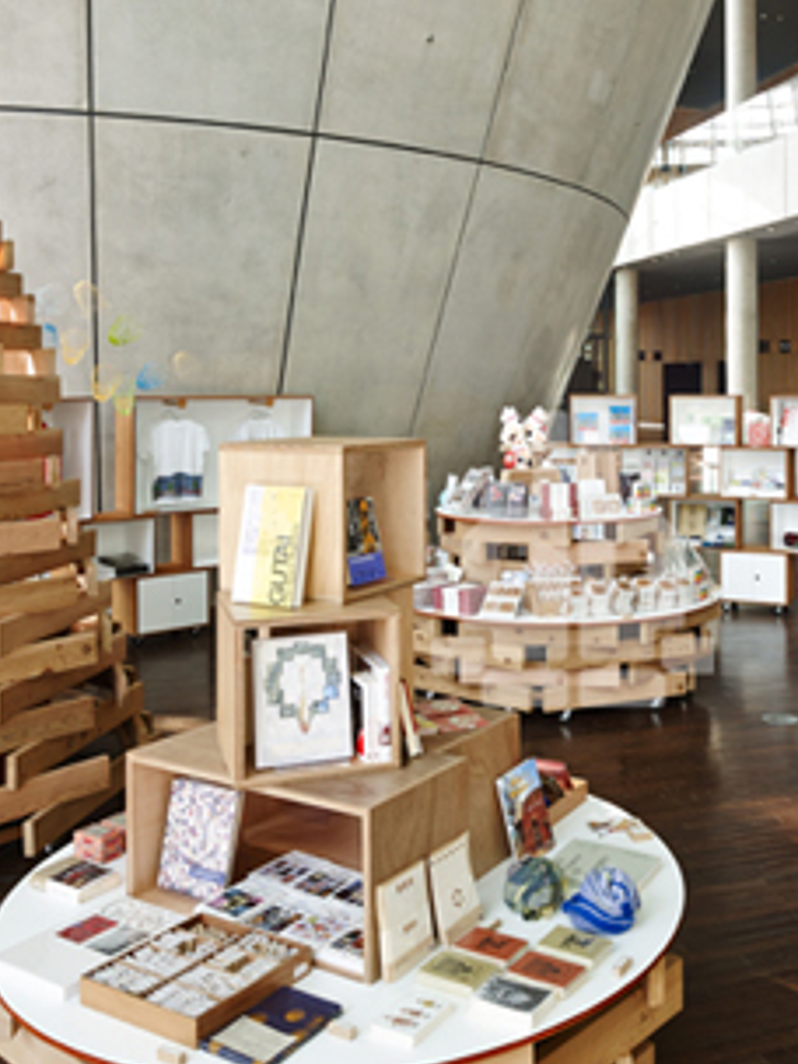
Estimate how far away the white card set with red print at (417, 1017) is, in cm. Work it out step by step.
Opposite edges: (386, 1042), (444, 996)
Physical span ≈ 15.4 cm
Apparent span = √((444 - 386)² + (1042 - 996)²) = 74 px
Focal length ≈ 1070 px
Distance = focal length · physical span / apparent span = 1070 · 15.4 / 74 = 222.7 cm
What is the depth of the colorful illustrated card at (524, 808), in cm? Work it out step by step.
Opposite edges: (515, 765), (536, 855)
Physical span ≈ 25.6 cm
Apparent span = √((536 - 515)² + (855 - 765)²) = 92 px
Distance = focal length · physical span / apparent span = 1070 · 25.6 / 92 = 297.7 cm
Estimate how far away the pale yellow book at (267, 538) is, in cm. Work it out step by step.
Opposite edges: (278, 485), (266, 607)
Physical span ≈ 29.7 cm
Apparent span = √((278 - 266)² + (607 - 485)²) = 123 px
Distance = focal length · physical span / apparent span = 1070 · 29.7 / 123 = 258.4 cm
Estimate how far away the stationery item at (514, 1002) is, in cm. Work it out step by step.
Opposite edges: (477, 991), (545, 1013)
Physical span ≈ 15.1 cm
Apparent span = √((545 - 477)² + (1013 - 991)²) = 71 px
Distance = focal length · physical span / apparent span = 1070 · 15.1 / 71 = 227.6 cm
